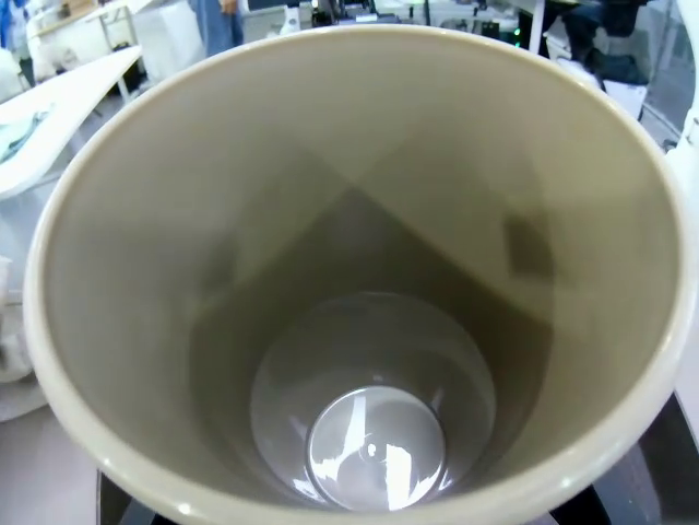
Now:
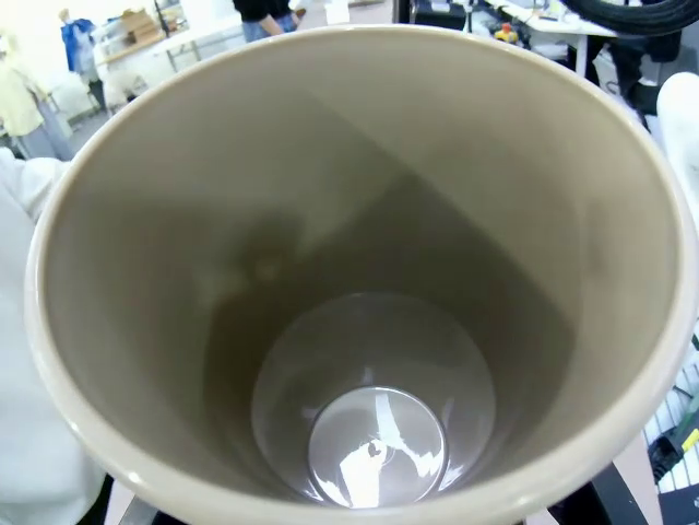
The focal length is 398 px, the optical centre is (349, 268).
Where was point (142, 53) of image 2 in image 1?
[75, 23]
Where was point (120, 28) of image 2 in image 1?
[56, 1]
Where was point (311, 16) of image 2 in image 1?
out of view
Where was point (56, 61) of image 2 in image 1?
out of view
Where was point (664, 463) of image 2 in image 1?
out of view
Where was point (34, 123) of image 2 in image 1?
out of view
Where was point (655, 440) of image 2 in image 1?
out of view
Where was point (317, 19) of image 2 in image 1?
out of view
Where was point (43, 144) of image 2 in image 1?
out of view
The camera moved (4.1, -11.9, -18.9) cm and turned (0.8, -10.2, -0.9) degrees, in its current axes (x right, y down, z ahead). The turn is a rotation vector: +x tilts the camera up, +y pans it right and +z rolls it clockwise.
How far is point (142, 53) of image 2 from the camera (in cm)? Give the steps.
In image 1: (75, 23)
Lens distortion: too large to triangulate
Estimated depth ~ 312.8 cm
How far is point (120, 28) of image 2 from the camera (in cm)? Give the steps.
In image 1: (56, 1)
Lens distortion: too large to triangulate
Estimated depth ~ 317.7 cm
